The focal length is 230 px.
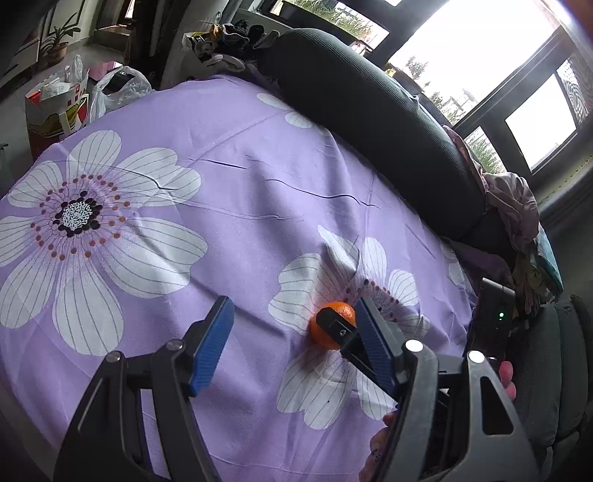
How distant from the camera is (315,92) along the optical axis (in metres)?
0.45

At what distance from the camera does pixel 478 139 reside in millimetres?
884

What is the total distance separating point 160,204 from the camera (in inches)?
7.34

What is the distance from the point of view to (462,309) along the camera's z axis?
0.41 m

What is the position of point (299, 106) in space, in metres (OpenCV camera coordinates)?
(0.005, -0.319, 0.465)

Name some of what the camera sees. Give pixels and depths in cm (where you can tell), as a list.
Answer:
- purple sheet (259, 178): 26.8 cm
- potted plant (59, 40)
- long dark bolster cushion (370, 111): 45.1 cm

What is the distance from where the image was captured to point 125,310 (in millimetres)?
131

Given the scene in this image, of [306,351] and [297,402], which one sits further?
[306,351]

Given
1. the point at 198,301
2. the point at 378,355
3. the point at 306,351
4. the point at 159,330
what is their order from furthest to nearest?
the point at 306,351, the point at 198,301, the point at 159,330, the point at 378,355

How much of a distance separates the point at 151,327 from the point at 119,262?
0.193 ft

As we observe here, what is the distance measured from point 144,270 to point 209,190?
0.11m

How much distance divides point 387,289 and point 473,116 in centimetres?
119.9

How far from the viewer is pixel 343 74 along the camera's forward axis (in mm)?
423

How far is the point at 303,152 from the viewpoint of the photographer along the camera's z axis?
0.36 metres

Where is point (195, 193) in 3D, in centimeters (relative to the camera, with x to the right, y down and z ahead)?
(-10.4, -5.0, 21.3)

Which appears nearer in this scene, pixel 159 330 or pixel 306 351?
pixel 159 330

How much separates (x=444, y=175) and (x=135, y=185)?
0.64 metres

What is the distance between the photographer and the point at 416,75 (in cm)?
85.8
